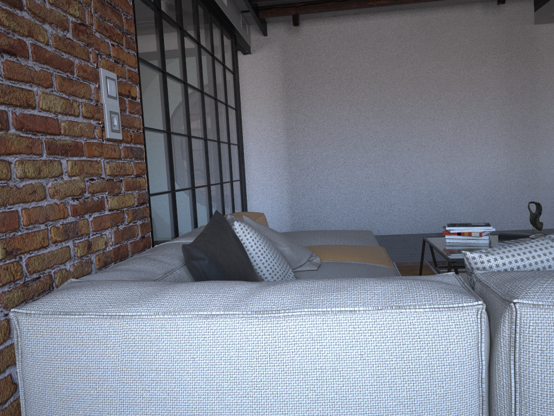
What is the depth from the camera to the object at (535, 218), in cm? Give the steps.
Edges: (529, 201), (534, 234)
Actual size across the line of sight ≈ 20.7 cm
Apparent size = √((534 − 529)² + (234 − 201)²) = 33 px
Focal length ≈ 480 px
Distance from the camera = focal length × actual size / apparent size = 480 × 20.7 / 33 = 301.1 cm
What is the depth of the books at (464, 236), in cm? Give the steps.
Edges: (445, 236), (488, 237)
Actual size across the line of sight ≈ 27.2 cm
Apparent size = √((488 − 445)² + (237 − 236)²) = 43 px
Distance from the camera = focal length × actual size / apparent size = 480 × 27.2 / 43 = 303.6 cm
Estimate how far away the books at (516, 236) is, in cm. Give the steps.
Edges: (498, 234), (531, 234)
Actual size across the line of sight ≈ 20.7 cm
Apparent size = 531 − 498 = 33 px
Distance from the camera = focal length × actual size / apparent size = 480 × 20.7 / 33 = 301.1 cm
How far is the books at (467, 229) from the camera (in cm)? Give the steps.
Edges: (445, 230), (494, 229)
Actual size across the line of sight ≈ 30.8 cm
Apparent size = √((494 − 445)² + (230 − 229)²) = 49 px
Distance from the camera = focal length × actual size / apparent size = 480 × 30.8 / 49 = 301.7 cm
